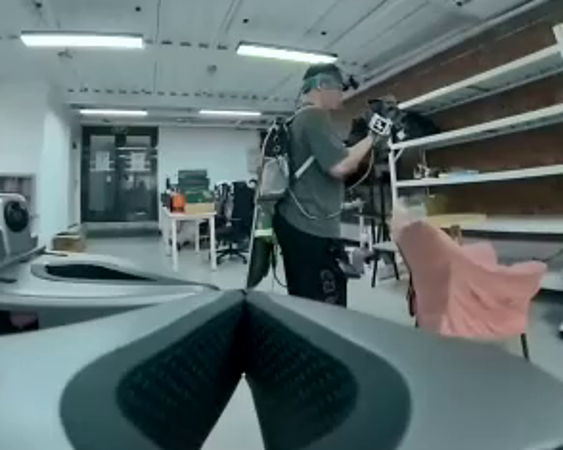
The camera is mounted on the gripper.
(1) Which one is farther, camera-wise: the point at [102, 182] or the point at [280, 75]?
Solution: the point at [102, 182]
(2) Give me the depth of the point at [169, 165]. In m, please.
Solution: 4.95 metres
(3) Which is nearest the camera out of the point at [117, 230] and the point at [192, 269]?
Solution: the point at [192, 269]
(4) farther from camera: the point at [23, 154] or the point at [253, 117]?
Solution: the point at [253, 117]
